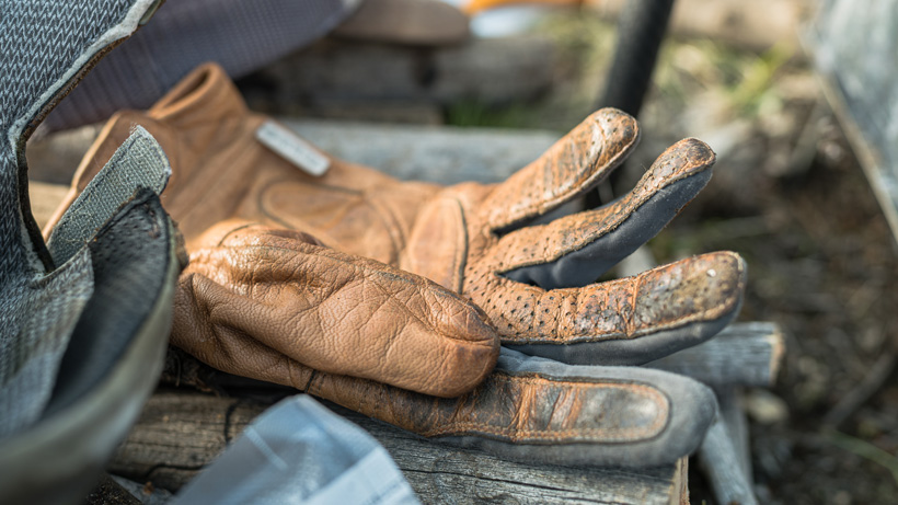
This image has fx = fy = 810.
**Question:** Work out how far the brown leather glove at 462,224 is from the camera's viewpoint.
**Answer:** 10.8in

